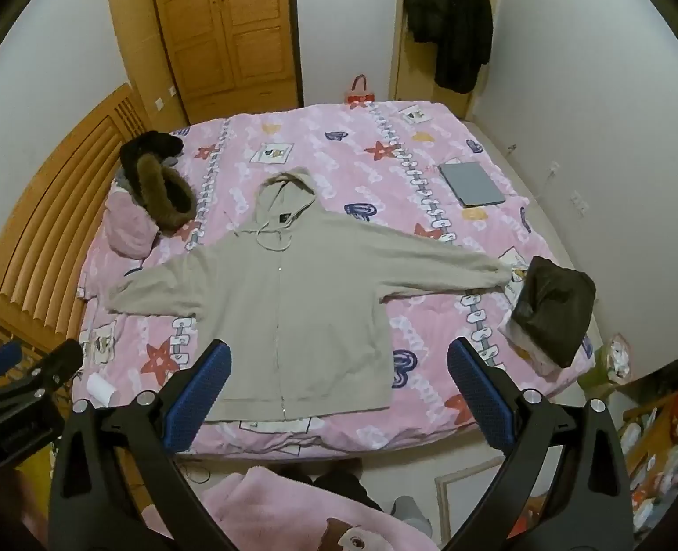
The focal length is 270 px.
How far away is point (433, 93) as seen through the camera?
2.041 metres

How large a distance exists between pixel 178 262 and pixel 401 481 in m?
1.231

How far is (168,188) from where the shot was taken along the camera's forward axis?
949mm

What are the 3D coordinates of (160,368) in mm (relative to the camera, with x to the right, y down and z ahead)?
(-549, 293, 672)

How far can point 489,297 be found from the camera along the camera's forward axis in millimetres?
794

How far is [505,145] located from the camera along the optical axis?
1.922 metres

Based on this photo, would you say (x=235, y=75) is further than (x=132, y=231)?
Yes

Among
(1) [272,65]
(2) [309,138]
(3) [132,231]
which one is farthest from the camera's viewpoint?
(1) [272,65]

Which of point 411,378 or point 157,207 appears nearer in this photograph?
point 411,378

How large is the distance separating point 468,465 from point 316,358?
881 millimetres

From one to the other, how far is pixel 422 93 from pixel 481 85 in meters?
0.638

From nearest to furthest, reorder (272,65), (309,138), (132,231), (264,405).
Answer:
(264,405)
(132,231)
(309,138)
(272,65)

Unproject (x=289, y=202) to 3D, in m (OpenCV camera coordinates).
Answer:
(-0.191, -0.279, 1.005)

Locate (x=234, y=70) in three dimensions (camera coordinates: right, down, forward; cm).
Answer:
(-81.2, -156.4, 153.0)

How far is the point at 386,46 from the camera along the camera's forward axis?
5.306ft

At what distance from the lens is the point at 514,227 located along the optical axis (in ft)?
2.955

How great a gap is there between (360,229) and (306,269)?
23.8 cm

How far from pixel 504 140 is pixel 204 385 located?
2705 mm

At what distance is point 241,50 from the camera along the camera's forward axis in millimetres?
1394

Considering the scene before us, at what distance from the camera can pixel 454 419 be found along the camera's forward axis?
61.6 centimetres

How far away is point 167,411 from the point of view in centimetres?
6.3

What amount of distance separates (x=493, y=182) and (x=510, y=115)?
1401 mm

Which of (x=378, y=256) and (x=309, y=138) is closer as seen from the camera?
(x=378, y=256)
